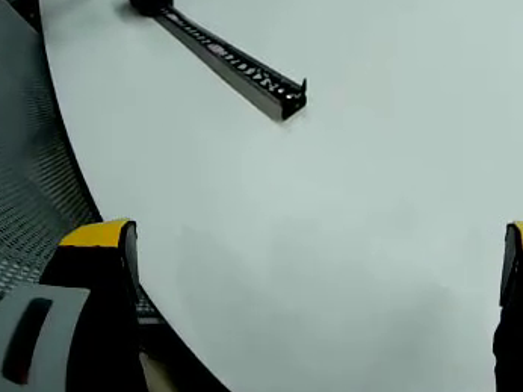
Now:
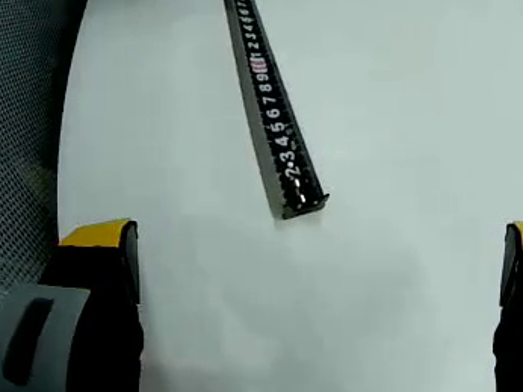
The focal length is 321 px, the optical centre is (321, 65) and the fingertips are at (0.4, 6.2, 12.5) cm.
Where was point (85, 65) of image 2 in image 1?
[70, 109]
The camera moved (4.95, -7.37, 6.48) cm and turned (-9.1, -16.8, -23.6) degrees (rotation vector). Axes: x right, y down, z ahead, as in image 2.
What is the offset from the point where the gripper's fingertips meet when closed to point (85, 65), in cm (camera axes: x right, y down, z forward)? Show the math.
Match in image 1: (70, 109)
Lens distortion: large, but it has little effect on this depth
Corrected for the turn = (70, 109) rotated by (9.1, 16.8, 23.6) degrees = (205, -16)
Parallax in x = 205 - 85 = 120 px
Pixels from centre = 205 - 321 = -116 px
Depth = (focal length × move right - pixels from centre × move ahead) / parallax = (321 × 4.95 - (-116) × 6.48) / 120 = (1588.95 - (-751.68)) / 120 = 2340.63 / 120 = 19.5 cm
Right of the camera ≈ -17.9 cm
Down from the camera ≈ 0.0 cm
From the fingertips = (right, down, depth) - fingertips = (-17.9, 0.0, 19.5) - (0.4, 6.2, 12.5) = (-18.3, -6.2, 7.0) cm
Would the fingertips close on that exact spot? no
